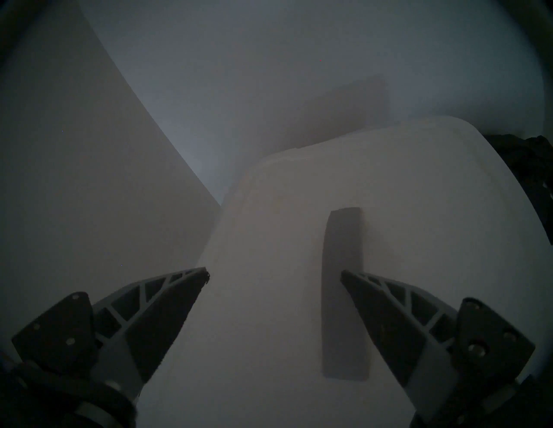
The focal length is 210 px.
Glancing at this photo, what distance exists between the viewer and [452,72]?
324mm

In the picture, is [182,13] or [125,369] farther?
[182,13]

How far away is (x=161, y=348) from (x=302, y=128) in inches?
17.94

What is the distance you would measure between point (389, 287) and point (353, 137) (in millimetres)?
228

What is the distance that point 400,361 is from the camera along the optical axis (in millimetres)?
64

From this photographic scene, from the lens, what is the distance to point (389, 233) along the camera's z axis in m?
0.16

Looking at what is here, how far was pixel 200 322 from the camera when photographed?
171 millimetres

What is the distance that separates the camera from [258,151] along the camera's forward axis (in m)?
0.49

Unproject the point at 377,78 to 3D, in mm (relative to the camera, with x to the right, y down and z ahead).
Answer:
(195, -256, 363)

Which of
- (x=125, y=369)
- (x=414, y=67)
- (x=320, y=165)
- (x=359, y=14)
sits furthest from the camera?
(x=414, y=67)

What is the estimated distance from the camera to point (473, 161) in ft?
0.54

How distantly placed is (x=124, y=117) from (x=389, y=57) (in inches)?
20.47

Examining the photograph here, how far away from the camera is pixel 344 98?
39.5 cm

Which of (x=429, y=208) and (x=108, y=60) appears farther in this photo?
(x=108, y=60)

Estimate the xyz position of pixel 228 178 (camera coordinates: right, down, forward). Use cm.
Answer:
(-12.4, -9.3, 55.3)

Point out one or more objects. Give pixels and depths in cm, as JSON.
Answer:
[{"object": "lid", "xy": [299, 233], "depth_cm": 19.5}]

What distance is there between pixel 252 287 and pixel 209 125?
1.325 feet

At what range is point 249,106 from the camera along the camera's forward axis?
1.391ft
